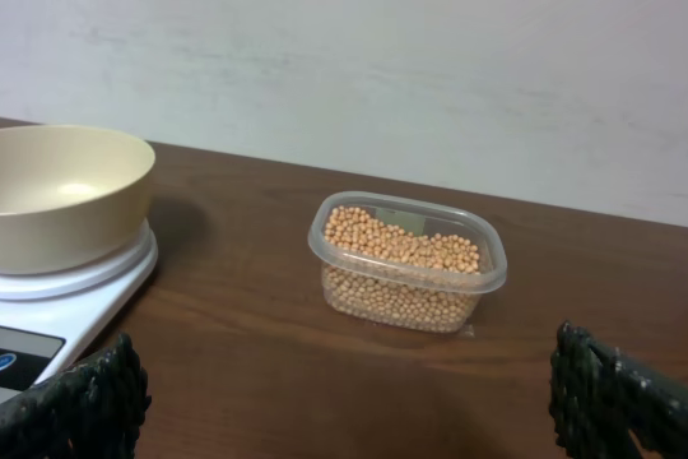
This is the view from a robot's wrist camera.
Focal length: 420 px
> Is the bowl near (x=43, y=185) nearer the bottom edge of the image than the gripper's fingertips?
no
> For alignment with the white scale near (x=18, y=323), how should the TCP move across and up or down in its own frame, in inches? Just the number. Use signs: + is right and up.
-8.6, -4.1
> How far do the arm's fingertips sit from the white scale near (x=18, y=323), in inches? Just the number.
11.3
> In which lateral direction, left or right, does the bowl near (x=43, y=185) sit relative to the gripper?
left
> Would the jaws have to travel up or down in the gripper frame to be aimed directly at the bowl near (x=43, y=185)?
down
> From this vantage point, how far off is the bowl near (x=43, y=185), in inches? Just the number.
14.6
